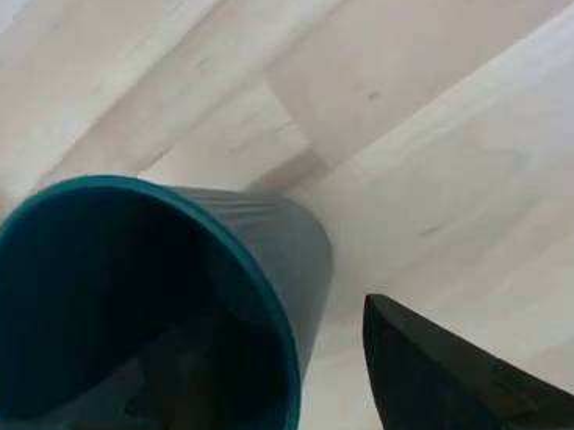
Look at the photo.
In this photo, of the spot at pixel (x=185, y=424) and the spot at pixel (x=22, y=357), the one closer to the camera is the spot at pixel (x=185, y=424).
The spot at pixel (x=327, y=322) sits 19.5cm from the camera.
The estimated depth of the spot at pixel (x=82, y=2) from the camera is 19.9cm.
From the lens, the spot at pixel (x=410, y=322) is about 9.1cm away.
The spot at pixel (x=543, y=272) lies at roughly 17.8cm from the camera.
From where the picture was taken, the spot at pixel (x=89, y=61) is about 20.2cm away.
